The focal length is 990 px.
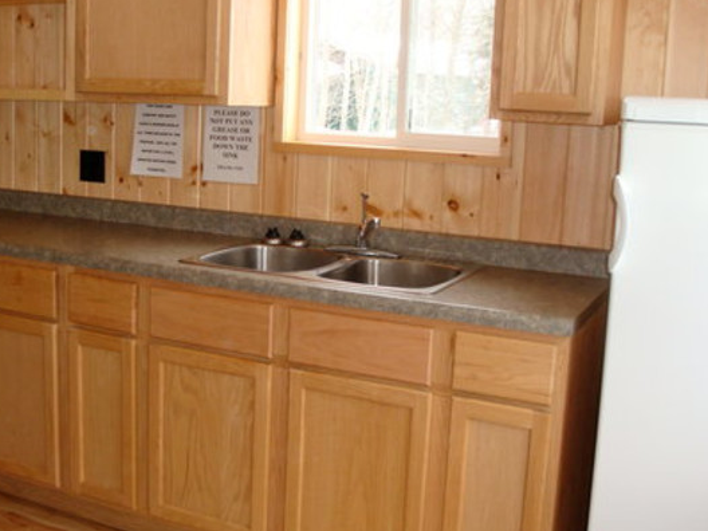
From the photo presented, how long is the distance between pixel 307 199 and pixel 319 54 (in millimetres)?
481

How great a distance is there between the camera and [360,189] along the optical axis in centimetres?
315

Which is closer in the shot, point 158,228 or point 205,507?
point 205,507

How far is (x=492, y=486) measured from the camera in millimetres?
2466

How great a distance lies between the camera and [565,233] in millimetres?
2887

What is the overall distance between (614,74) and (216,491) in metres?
1.59

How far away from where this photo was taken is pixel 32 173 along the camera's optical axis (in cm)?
373

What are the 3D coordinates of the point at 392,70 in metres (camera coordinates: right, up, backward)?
(0.12, 0.62, -3.15)

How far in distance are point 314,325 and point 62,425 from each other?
0.99 meters

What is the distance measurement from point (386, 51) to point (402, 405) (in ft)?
3.97

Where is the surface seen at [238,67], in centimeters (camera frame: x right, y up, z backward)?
(-35, 60, -300)

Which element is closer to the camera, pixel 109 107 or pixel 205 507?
pixel 205 507

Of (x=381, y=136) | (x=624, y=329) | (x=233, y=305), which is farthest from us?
(x=381, y=136)

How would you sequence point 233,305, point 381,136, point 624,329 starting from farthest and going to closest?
1. point 381,136
2. point 233,305
3. point 624,329

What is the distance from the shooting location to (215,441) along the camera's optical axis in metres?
2.81

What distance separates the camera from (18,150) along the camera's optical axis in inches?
147

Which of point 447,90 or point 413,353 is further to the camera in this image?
point 447,90

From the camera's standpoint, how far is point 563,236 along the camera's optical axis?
114 inches

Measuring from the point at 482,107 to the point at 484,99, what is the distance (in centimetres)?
3

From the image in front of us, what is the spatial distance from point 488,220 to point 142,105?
1.31 metres

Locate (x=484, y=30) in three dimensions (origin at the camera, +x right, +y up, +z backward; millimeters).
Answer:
(392, 708, -3008)

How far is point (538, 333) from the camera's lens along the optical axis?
235 centimetres

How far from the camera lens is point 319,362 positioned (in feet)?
8.56
